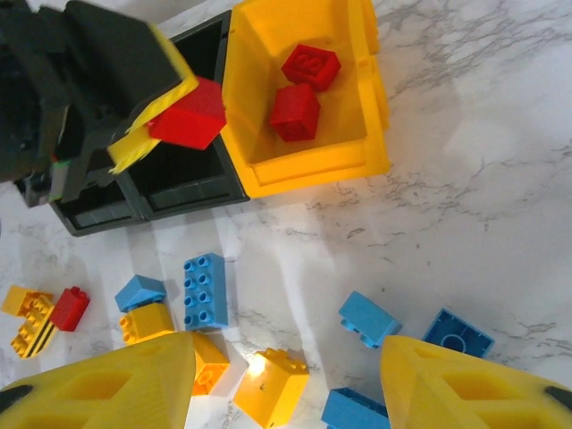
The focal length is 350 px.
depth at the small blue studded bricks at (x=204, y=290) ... 30 cm
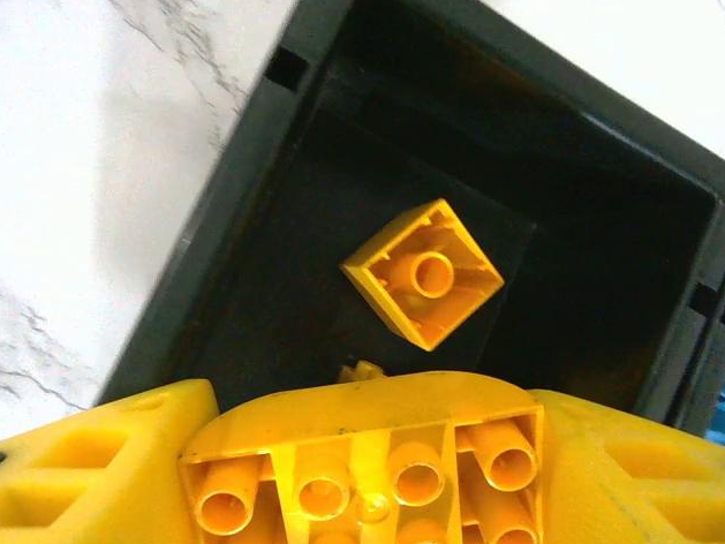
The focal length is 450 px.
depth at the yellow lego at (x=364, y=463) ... 7 cm
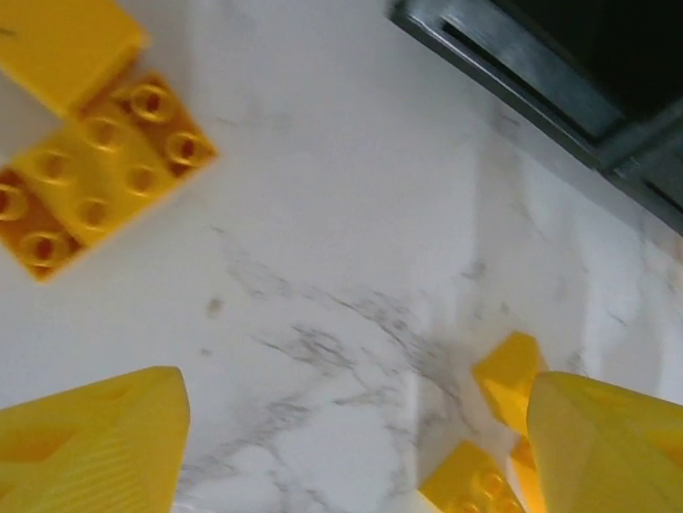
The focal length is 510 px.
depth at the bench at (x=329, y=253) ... 20 cm
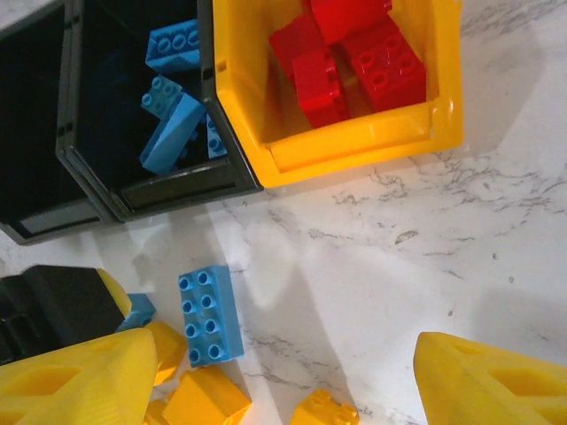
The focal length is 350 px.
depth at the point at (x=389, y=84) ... 19 cm
